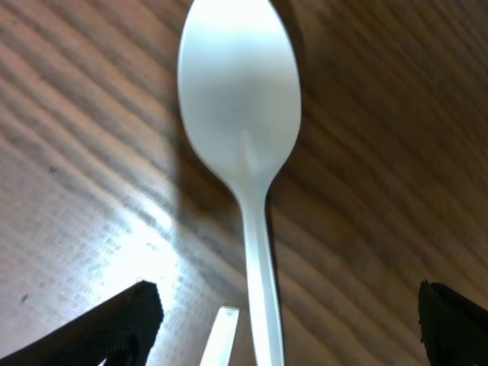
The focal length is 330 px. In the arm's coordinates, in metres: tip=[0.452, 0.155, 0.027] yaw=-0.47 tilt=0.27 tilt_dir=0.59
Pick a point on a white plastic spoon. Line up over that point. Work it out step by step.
White plastic spoon: at (237, 67)
Spot straight below the gripper: (271, 250)
Error right in the image: about -0.012 m
Error up in the image: about 0.067 m
Image right, in the arm's axes = (cos(yaw), sin(yaw)) = (cos(-0.47), sin(-0.47)) = (0.892, -0.453)
Image up, in the arm's axes = (-sin(yaw), cos(yaw)) = (0.453, 0.892)
Move = error right * image right + error up * image up = -0.012 * (0.892, -0.453) + 0.067 * (0.453, 0.892) = (0.020, 0.065) m
Goal = tip + move = (0.452, 0.155) + (0.020, 0.065) = (0.472, 0.220) m
Distance to move = sqrt(0.020^2 + 0.065^2) = 0.068 m
Already lined up (within 0.02 m)? 0.068 >= 0.02, so no
